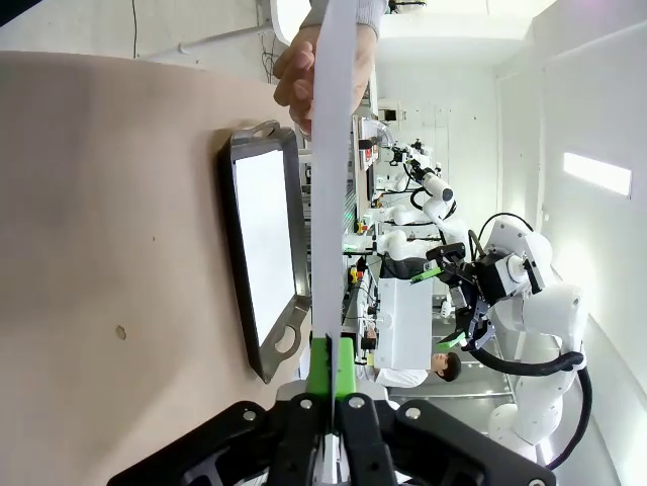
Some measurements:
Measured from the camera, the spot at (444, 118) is 455 cm away.
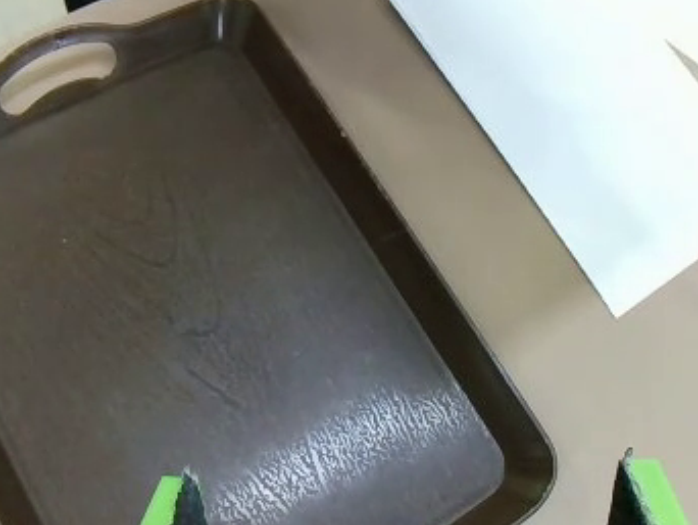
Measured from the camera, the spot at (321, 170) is 47 cm away.
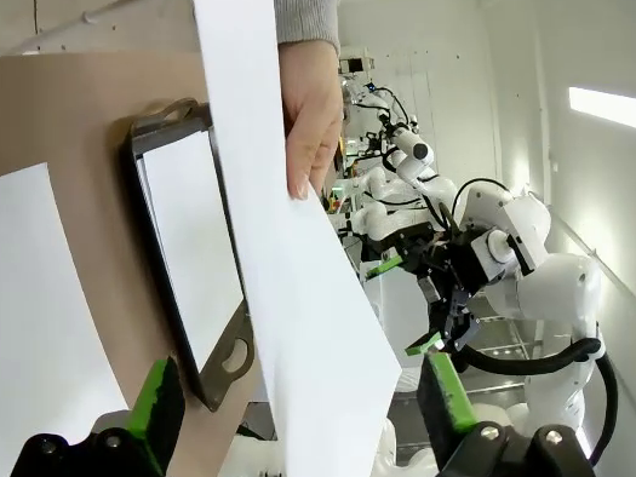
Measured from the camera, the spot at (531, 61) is 349 cm away.
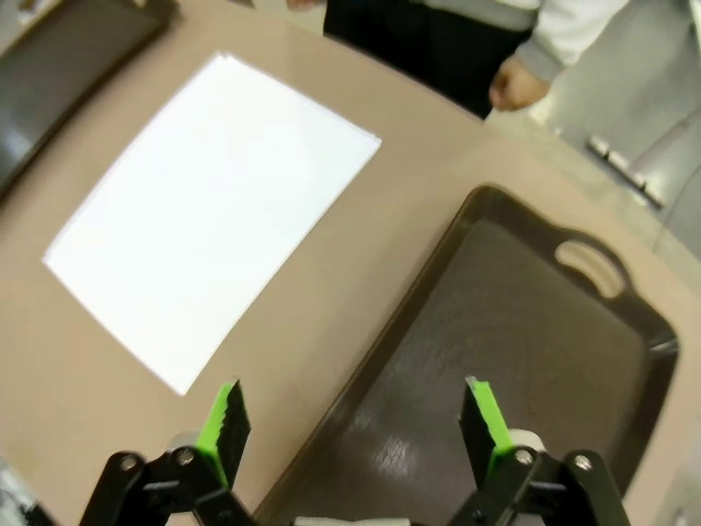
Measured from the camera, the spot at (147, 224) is 33 cm away.
